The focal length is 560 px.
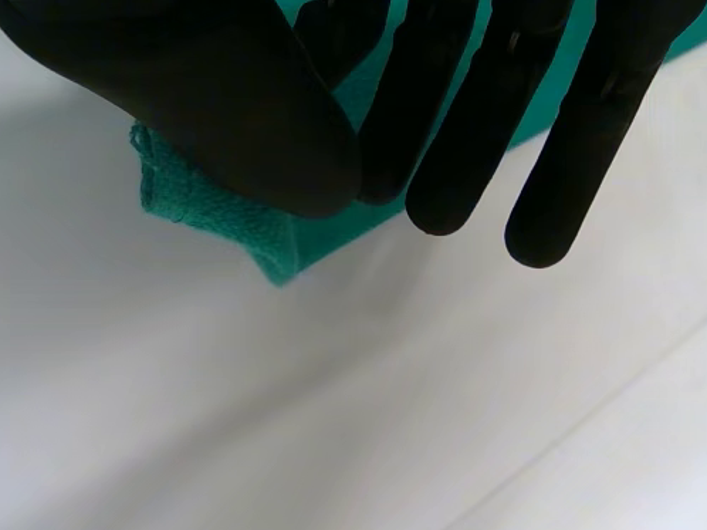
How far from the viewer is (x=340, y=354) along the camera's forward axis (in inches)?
7.87

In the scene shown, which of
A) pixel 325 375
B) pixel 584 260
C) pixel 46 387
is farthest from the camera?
pixel 584 260

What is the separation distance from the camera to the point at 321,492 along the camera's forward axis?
0.650 feet

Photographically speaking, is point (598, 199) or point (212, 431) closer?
point (212, 431)

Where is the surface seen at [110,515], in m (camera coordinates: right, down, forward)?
(-0.074, 0.076, 0.174)

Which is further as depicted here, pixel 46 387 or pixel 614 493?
pixel 614 493

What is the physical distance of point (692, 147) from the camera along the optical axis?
0.275 metres

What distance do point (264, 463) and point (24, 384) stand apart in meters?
0.078

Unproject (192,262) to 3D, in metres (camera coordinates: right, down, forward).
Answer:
(-0.052, -0.001, 0.181)

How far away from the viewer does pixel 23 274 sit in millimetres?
165

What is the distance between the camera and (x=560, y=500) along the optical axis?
0.236m

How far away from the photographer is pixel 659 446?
260 mm

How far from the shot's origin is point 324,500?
19.8cm

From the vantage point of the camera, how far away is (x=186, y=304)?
0.181 m

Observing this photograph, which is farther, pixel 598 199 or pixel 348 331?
pixel 598 199

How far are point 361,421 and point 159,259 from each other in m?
0.090

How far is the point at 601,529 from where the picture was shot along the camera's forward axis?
244 millimetres

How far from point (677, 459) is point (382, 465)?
15.7cm

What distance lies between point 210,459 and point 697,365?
0.233 m

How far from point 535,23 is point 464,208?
48 mm

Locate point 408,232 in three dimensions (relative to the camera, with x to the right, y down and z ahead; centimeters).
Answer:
(2.1, -1.2, 21.2)

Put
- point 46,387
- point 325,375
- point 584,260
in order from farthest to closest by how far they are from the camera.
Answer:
point 584,260 > point 325,375 > point 46,387

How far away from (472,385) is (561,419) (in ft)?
0.161
